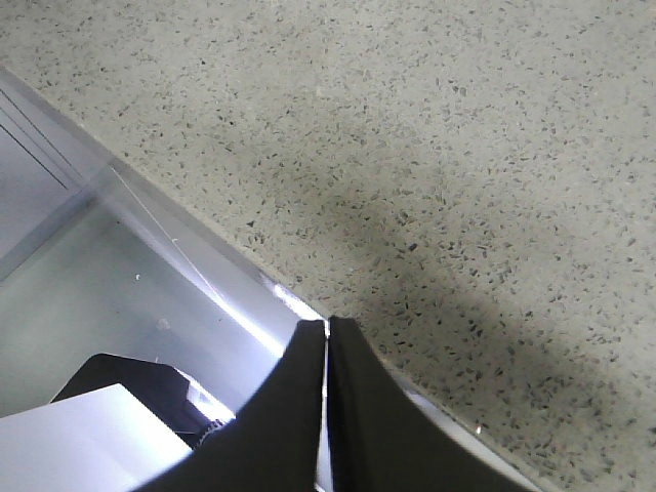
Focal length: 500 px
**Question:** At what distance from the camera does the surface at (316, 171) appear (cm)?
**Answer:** 22.0 cm

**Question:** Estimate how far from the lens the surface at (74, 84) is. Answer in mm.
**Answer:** 248 mm

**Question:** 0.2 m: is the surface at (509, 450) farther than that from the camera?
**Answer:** no

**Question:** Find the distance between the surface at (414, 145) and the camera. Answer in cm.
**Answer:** 22.3 cm

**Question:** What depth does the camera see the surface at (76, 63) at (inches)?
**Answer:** 10.0 in

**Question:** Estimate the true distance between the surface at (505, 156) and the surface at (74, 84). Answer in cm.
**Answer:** 20.6 cm

